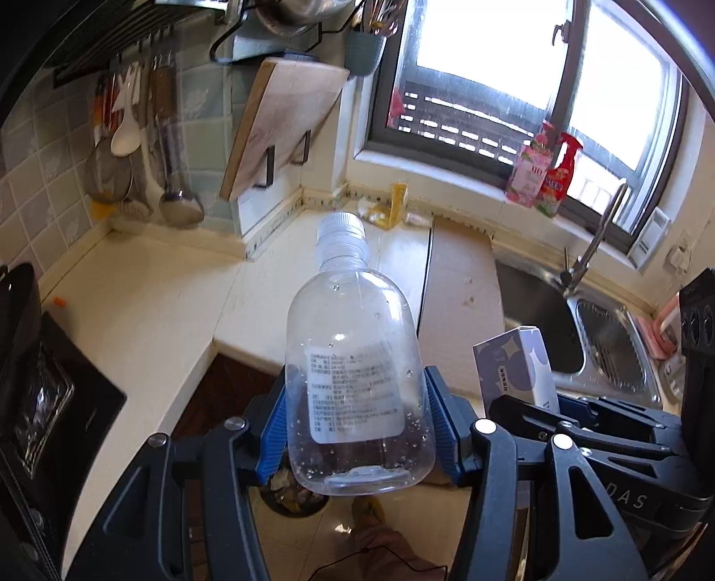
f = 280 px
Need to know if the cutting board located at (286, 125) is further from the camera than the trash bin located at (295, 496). No.
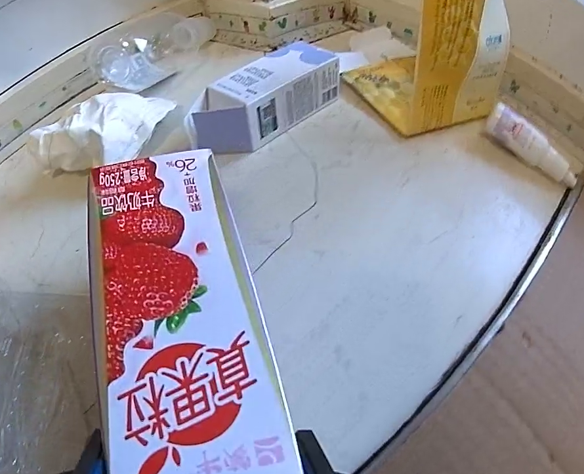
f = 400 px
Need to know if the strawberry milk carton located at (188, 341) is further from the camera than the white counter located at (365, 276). No.
